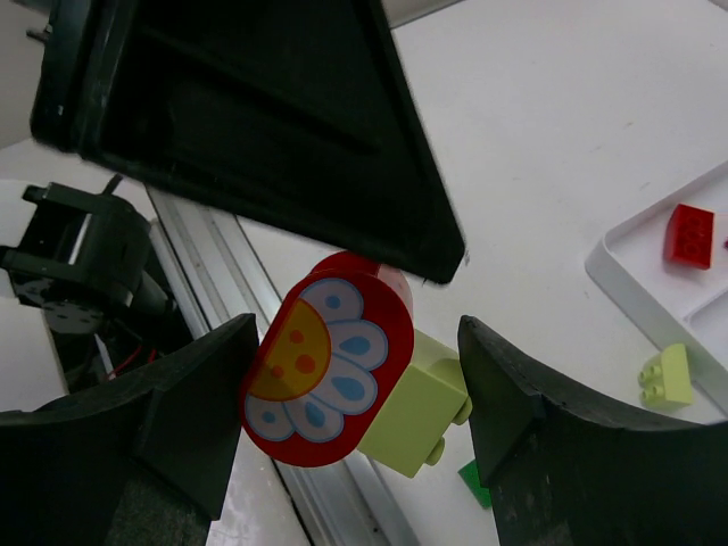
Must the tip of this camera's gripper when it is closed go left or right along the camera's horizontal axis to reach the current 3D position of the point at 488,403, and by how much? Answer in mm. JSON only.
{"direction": "right", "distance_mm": 35}

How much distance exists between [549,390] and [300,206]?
6.3 centimetres

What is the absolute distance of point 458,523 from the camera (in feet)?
1.059

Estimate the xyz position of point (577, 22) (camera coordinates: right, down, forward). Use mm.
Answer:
(275, -336, 598)

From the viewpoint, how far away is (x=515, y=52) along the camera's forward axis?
1.875 ft

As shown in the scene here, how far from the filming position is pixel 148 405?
8.0cm

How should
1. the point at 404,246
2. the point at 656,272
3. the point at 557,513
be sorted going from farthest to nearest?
the point at 656,272
the point at 404,246
the point at 557,513

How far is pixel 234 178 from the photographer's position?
0.091 metres

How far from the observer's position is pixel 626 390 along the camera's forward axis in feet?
1.190

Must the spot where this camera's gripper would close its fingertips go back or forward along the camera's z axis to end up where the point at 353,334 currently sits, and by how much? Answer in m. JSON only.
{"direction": "back", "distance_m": 0.028}

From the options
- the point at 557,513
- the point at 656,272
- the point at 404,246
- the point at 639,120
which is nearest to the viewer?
the point at 557,513

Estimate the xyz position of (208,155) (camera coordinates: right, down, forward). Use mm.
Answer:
(-33, -23, 89)

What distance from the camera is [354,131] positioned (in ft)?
0.311

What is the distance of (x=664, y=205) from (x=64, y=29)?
1.585 feet

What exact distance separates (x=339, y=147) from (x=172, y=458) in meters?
0.073

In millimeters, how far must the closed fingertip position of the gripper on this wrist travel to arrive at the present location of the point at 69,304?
235

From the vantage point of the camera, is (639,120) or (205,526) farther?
(639,120)

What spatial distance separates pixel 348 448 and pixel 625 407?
7.6 centimetres

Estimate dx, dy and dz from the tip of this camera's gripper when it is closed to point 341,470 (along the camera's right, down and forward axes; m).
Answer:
(-0.020, 0.139, 0.202)

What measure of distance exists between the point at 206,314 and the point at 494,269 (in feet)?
0.897

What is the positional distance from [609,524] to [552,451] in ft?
0.046

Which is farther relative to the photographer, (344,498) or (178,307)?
(178,307)

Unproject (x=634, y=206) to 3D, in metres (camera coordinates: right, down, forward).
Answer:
(0.265, -0.064, 0.450)

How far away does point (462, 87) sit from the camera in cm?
54.4

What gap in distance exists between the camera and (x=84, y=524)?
6.7cm

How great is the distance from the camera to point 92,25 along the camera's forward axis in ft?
0.232
